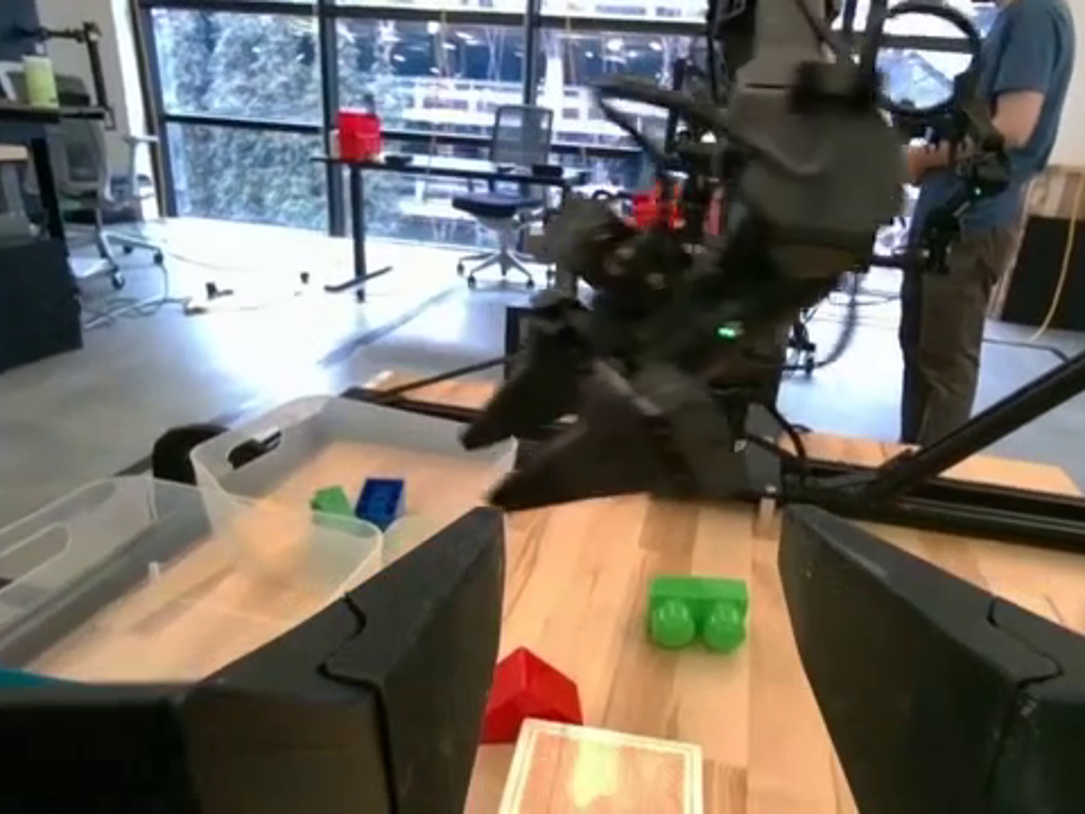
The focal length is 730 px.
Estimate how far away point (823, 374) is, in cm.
338.8
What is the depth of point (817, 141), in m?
0.28
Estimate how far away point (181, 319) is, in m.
3.82
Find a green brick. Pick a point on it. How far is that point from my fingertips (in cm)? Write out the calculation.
Where the fingertips would meet: at (655, 542), depth ≈ 11.0 cm
Green brick: at (697, 602), depth ≈ 46.3 cm
Ahead = object depth − fingertip depth = 46.3 − 11.0 = 35.3 cm
Right of the fingertips ≈ 5.9 cm
Down from the fingertips ≈ 10.0 cm
Straight-line distance = √(ahead² + right² + down²) = √(35.3² + 5.9² + 10.0²) = 37.2 cm
